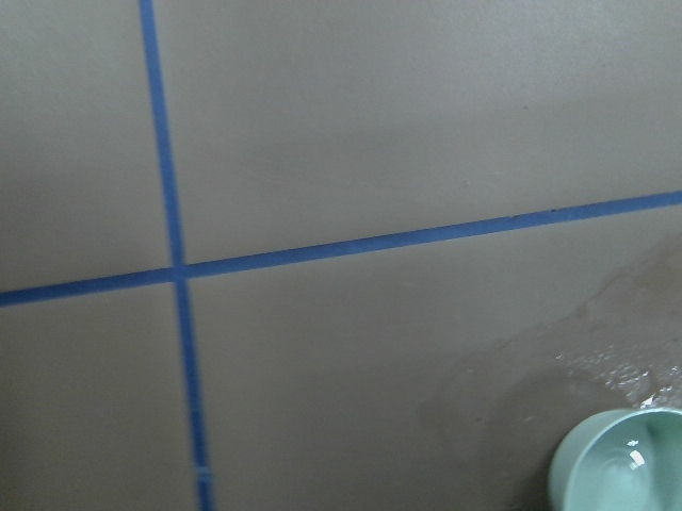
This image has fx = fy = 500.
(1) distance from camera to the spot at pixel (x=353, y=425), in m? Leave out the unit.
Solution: 0.340
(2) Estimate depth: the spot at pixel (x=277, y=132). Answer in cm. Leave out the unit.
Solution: 34.9
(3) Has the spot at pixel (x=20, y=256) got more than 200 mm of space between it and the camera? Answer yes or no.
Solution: Yes
